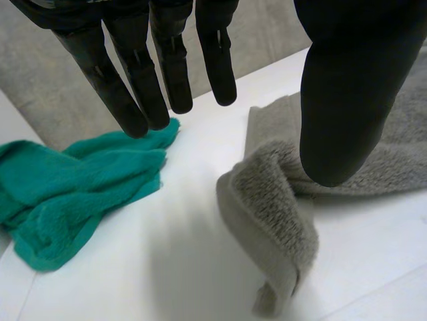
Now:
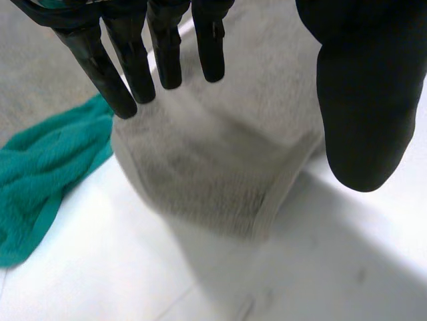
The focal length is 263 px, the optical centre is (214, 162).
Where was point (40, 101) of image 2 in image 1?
[102, 111]
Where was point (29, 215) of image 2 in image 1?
[74, 229]
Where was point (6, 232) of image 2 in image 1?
[51, 240]
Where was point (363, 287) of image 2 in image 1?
out of view
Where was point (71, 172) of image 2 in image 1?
[118, 196]
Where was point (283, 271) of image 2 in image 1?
out of view
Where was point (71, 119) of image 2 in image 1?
[128, 141]
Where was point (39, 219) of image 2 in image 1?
[79, 234]
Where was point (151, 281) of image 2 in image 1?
out of view
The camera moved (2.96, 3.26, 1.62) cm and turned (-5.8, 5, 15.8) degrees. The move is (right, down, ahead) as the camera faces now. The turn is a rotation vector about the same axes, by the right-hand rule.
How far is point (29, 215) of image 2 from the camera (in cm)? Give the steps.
Match in image 1: (74, 229)
Lens distortion: small
With the camera's turn undone = (74, 229) rotated by (5.8, -5, -15.8) degrees = (69, 243)
Shift in x = 69 - 29 = 40 px
Pixels from centre = 69 - 214 = -145 px
Depth = (focal length · move right - pixels from centre · move ahead) / shift = (263 · 2.96 - (-145) · 1.62) / 40 = (778.48 - (-234.9)) / 40 = 1013.38 / 40 = 25.3 cm
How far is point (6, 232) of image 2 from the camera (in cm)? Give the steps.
Match in image 1: (51, 240)
Lens distortion: small
With the camera's turn undone = (51, 240) rotated by (5.8, -5, -15.8) degrees = (49, 261)
Shift in x = 49 - 6 = 43 px
Pixels from centre = 49 - 214 = -165 px
Depth = (focal length · move right - pixels from centre · move ahead) / shift = (263 · 2.96 - (-165) · 1.62) / 43 = (778.48 - (-267.3)) / 43 = 1045.78 / 43 = 24.3 cm
